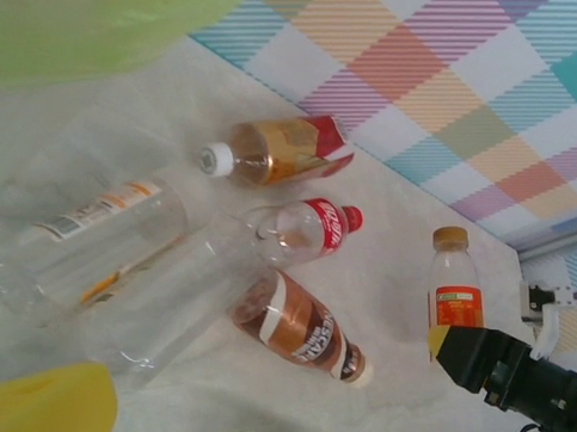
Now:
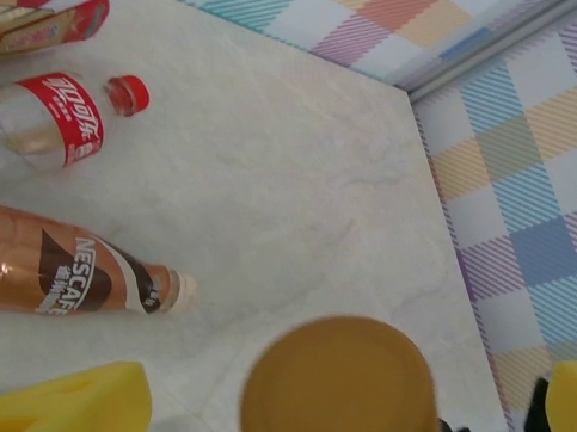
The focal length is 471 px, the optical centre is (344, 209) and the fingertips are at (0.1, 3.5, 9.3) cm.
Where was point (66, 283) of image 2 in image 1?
[316, 339]
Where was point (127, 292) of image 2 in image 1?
[338, 358]
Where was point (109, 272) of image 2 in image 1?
[336, 340]
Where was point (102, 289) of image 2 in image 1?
[330, 350]
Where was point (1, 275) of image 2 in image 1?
[291, 323]
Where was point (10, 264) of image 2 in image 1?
[297, 317]
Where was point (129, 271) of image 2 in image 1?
[344, 343]
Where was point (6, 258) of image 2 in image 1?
[296, 312]
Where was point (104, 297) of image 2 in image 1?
[327, 358]
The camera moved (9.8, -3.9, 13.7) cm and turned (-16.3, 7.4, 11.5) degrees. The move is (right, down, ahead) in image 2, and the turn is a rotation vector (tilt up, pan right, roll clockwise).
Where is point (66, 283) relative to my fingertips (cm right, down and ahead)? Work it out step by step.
Match in image 1: (316, 339)
Lens distortion: small
With the camera's turn undone = (316, 339) rotated by (16.3, -7.4, -11.5) degrees = (269, 212)
Parallax in x = 269 - 66 = 203 px
Pixels from centre = 269 - 344 = -75 px
Depth = (focal length * move right - pixels from centre * move ahead) / parallax = (471 * 9.8 - (-75) * 13.7) / 203 = (4615.8 - (-1027.5)) / 203 = 5643.3 / 203 = 27.8 cm
Right of the camera: about -16.6 cm
Down from the camera: about 4.4 cm
Offset = (right, down, depth) - fingertips = (-16.6, 4.4, 27.8) - (0.1, 3.5, 9.3) = (-16.7, 0.9, 18.5) cm
Would closing now pinch that exact spot? no
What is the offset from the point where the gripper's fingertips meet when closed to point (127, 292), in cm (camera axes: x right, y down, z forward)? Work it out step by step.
Match in image 1: (338, 358)
Lens distortion: small
With the camera's turn undone = (338, 358) rotated by (16.3, -7.4, -11.5) degrees = (294, 225)
Parallax in x = 294 - 127 = 167 px
Pixels from centre = 294 - 344 = -50 px
Depth = (focal length * move right - pixels from centre * move ahead) / parallax = (471 * 9.8 - (-50) * 13.7) / 167 = (4615.8 - (-685)) / 167 = 5300.8 / 167 = 31.7 cm
Right of the camera = (x - centre x) * depth / focal length = (127 - 344) * 31.7 / 471 = -14.6 cm
Down from the camera = (y - centre y) * depth / focal length = (292 - 209) * 31.7 / 471 = 5.6 cm
Offset = (right, down, depth) - fingertips = (-14.6, 5.6, 31.7) - (0.1, 3.5, 9.3) = (-14.7, 2.1, 22.4) cm
Would closing now pinch that exact spot? no
